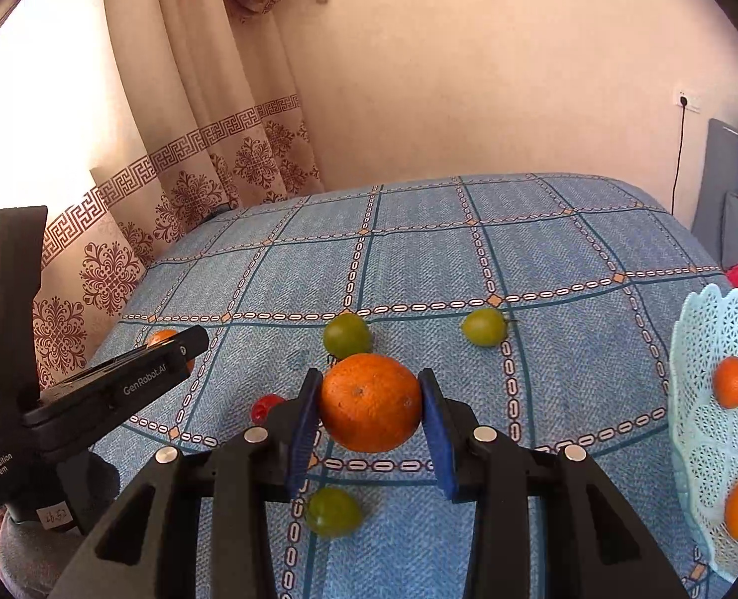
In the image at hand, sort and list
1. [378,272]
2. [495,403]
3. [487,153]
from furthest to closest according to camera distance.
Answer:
[487,153] → [378,272] → [495,403]

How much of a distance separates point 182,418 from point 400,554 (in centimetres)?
19.6

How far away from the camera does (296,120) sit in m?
0.910

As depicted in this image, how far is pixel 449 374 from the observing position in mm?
202

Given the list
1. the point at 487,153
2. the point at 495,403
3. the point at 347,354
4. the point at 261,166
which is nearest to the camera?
the point at 495,403

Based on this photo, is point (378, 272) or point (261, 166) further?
point (261, 166)

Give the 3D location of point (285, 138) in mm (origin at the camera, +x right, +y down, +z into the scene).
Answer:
(-292, -566, 940)

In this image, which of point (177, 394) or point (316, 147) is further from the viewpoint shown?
point (316, 147)

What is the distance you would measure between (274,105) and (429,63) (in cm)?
53.5

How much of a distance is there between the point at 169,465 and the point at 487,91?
1.118 meters

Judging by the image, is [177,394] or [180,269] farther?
[180,269]

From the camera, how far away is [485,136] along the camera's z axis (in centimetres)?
89.3

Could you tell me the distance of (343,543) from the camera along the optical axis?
13.0 centimetres

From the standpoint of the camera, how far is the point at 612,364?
16.6 centimetres

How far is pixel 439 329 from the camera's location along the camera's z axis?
0.233 metres

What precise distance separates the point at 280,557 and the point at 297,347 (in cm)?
16.5

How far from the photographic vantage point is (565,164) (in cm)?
86.8

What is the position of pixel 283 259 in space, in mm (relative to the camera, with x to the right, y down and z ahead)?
(-98, -46, 341)

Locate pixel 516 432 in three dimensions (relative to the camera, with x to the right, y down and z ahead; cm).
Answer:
(9.0, 8.1, 15.9)

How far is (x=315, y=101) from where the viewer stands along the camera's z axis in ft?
2.987

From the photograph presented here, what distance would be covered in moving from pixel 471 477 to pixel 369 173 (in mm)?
1137

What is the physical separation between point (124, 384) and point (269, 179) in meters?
0.751

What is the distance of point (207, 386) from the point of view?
0.754 feet
